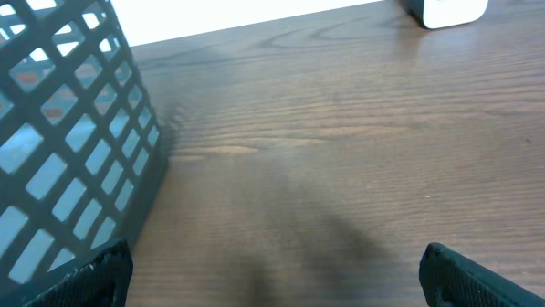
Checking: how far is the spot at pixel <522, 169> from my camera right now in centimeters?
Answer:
25.0
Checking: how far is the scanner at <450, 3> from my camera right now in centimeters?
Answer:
41.0
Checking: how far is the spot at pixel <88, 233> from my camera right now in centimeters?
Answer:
19.8
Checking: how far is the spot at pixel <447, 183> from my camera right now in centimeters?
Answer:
25.4
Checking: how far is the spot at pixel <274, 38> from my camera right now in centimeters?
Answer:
50.6
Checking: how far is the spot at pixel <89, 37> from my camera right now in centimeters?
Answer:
20.1
